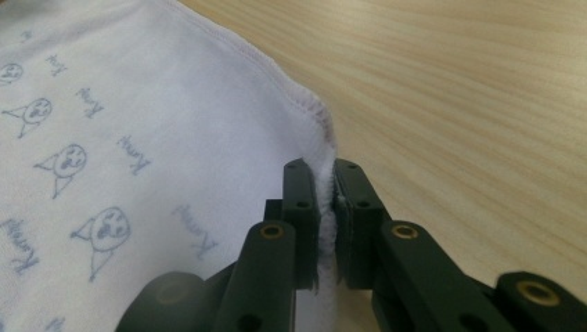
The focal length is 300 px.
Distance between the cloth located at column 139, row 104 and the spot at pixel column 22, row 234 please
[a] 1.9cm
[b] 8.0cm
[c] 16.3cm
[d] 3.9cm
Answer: b
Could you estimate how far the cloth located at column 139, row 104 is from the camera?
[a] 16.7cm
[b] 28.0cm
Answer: a
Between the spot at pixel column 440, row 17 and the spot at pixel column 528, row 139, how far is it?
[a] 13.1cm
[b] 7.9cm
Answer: b
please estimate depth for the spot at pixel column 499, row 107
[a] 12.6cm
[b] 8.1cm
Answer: a
